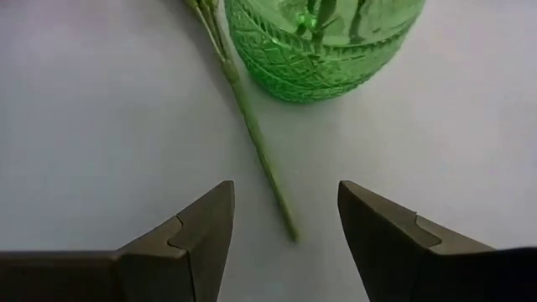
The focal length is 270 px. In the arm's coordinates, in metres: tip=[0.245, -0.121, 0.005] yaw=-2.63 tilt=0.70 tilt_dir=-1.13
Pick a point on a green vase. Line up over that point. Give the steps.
Green vase: at (315, 44)
Where the gripper would land: (288, 200)
Offset right in the picture ≈ 0.001 m
Offset up in the picture ≈ 0.039 m
Picture right, in the arm's axes = (cos(yaw), sin(yaw)) = (cos(-2.63), sin(-2.63)) = (-0.872, -0.490)
Picture up, in the arm's axes = (-sin(yaw), cos(yaw)) = (0.490, -0.872)
Move = offset right × picture right + offset up × picture up = 0.001 × (-0.872, -0.490) + 0.039 × (0.490, -0.872) = (0.018, -0.034) m
New position = tip + move = (0.245, -0.121) + (0.018, -0.034) = (0.263, -0.155) m
Distance to move = √(0.018² + (-0.034)²) = 0.038 m
Lined up before the move (within 0.02 m)? 0.038 ≥ 0.02, so no
